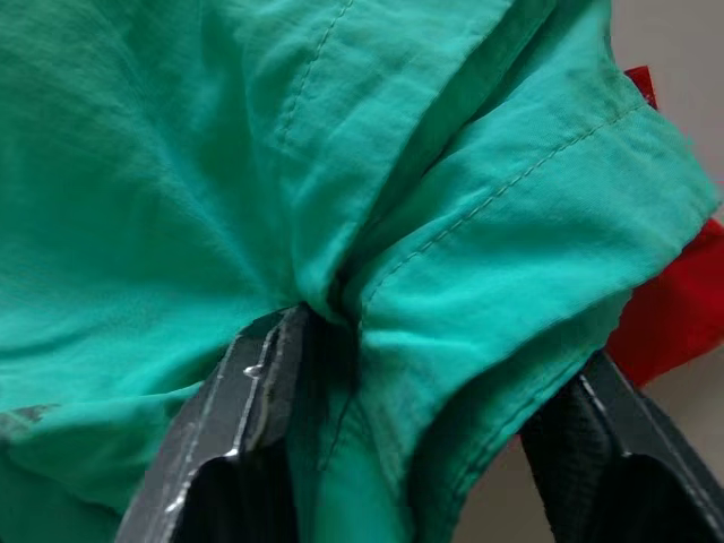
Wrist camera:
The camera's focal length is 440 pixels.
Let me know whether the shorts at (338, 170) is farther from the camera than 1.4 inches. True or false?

True.

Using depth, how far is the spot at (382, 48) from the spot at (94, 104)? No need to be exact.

The straight-line distance between the spot at (382, 48) and the spot at (94, 104) is 2 inches.

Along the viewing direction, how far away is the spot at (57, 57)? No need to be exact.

The photo places the spot at (57, 57) at a depth of 3 inches.

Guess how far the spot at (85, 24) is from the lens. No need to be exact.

The spot at (85, 24) sits 3 inches from the camera.

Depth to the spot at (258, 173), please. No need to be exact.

The distance from the camera to the spot at (258, 173) is 3 inches.

